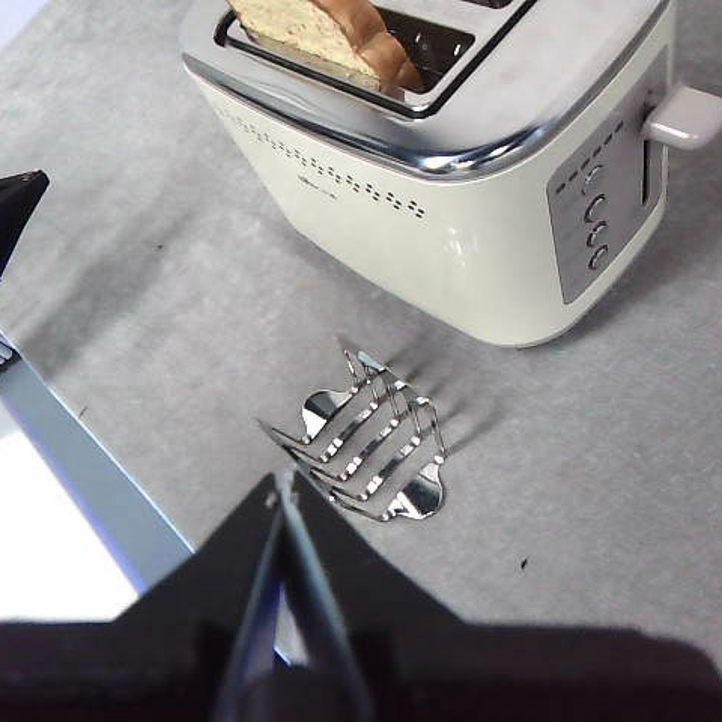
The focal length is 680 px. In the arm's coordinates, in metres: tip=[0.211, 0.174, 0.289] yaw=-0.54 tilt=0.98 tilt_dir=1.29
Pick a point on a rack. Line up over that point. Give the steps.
Rack: pixel (370, 444)
Spot straight below the gripper: (475, 695)
Gap right in the image: about -0.043 m
Gap up in the image: about 0.142 m
Image right, in the arm's axes = (cos(yaw), sin(yaw)) = (cos(-0.54), sin(-0.54)) = (0.858, -0.514)
Image up, in the arm's axes = (-sin(yaw), cos(yaw)) = (0.514, 0.858)
Move = gap right * image right + gap up * image up = -0.043 * (0.858, -0.514) + 0.142 * (0.514, 0.858) = (0.036, 0.144) m
Target = tip + move = (0.211, 0.174) + (0.036, 0.144) = (0.247, 0.318) m
Length of the move = sqrt(0.036^2 + 0.144^2) = 0.148 m
Lined up already (within 0.02 m)? 0.148 >= 0.02, so no
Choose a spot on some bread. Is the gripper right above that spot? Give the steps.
Bread: pixel (318, 32)
Spot straight below the gripper: (475, 695)
Gap right in the image: about -0.011 m
Gap up in the image: about 0.259 m
Image right, in the arm's axes = (cos(yaw), sin(yaw)) = (cos(-0.54), sin(-0.54)) = (0.858, -0.514)
Image up, in the arm's axes = (-sin(yaw), cos(yaw)) = (0.514, 0.858)
Move = gap right * image right + gap up * image up = -0.011 * (0.858, -0.514) + 0.259 * (0.514, 0.858) = (0.124, 0.228) m
Target = tip + move = (0.211, 0.174) + (0.124, 0.228) = (0.335, 0.402) m
Length of the move = sqrt(0.124^2 + 0.228^2) = 0.260 m
Lined up (within 0.02 m)? 0.260 >= 0.02, so no
